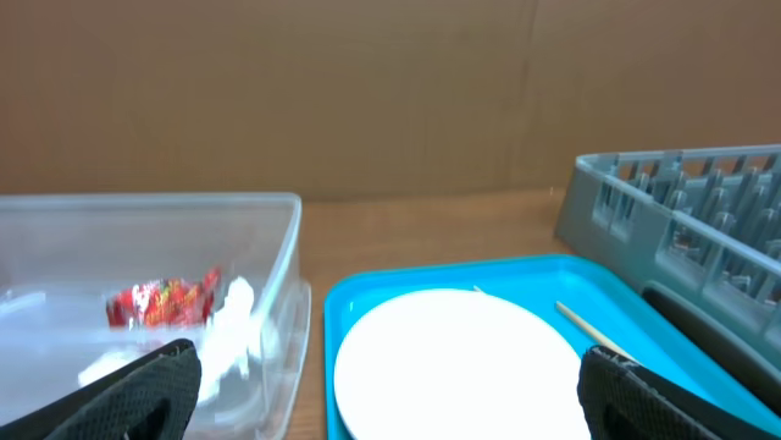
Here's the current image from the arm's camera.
Range to the red wrapper? Round it.
The depth of the red wrapper is 12 inches.
What's the left-right separation from the fingertips to the red wrapper? Round it.
The arm's lateral step to align the jaws with the red wrapper is 6 inches left.
